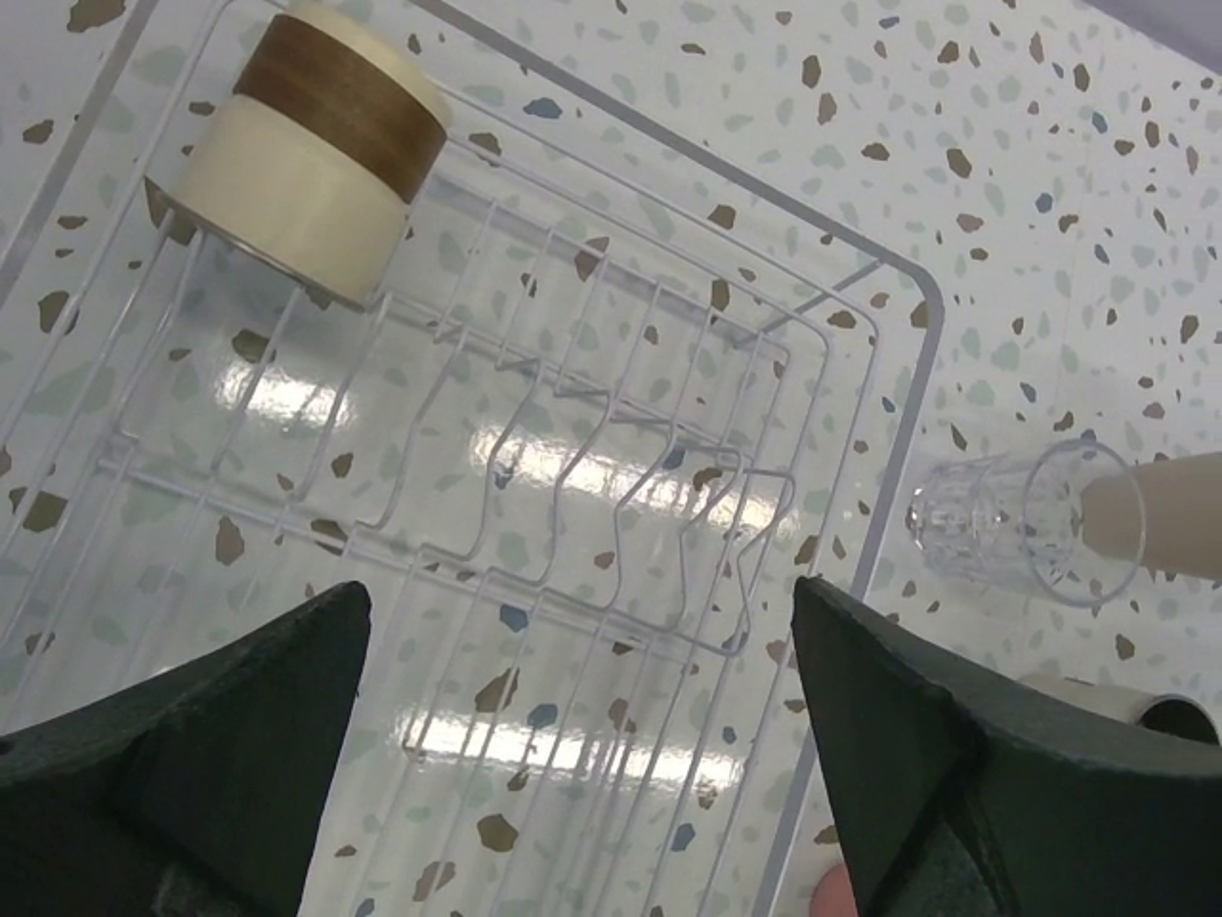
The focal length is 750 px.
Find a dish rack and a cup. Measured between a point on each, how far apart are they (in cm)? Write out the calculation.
Dish rack: at (613, 409), depth ≈ 37.9 cm
Cup: at (995, 520), depth ≈ 37.6 cm
Difference in the image plane ≈ 20.2 cm
Depth difference = 37.9 - 37.6 = 0.3 cm
Straight-line distance = √(difference in the image plane² + depth difference²) = √(20.2² + 0.3²) = 20.2 cm
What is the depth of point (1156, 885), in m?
0.052
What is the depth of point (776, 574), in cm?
40.7
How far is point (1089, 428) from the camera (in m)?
0.485
